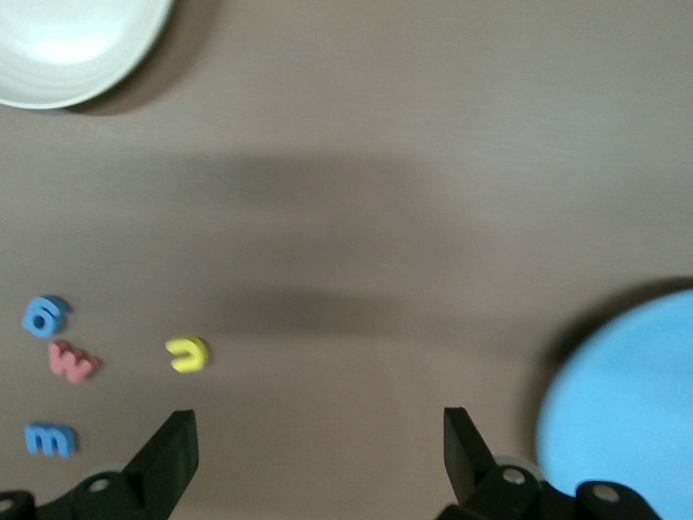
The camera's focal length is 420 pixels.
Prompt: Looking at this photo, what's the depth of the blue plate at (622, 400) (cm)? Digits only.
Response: 26.7

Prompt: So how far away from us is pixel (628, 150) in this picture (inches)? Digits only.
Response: 9.4

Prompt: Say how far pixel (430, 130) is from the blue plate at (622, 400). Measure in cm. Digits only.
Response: 21.1

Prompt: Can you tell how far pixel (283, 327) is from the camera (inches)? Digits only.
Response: 11.5

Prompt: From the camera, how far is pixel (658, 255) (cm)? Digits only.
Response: 24.8

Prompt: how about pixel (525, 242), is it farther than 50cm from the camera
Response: nope

